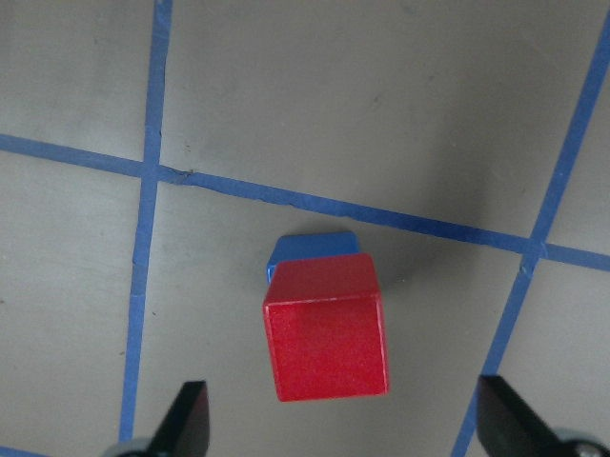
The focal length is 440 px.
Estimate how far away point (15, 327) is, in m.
0.303
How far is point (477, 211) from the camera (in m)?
0.264
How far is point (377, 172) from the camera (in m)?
0.261
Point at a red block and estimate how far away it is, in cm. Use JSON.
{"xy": [322, 311], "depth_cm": 17.9}
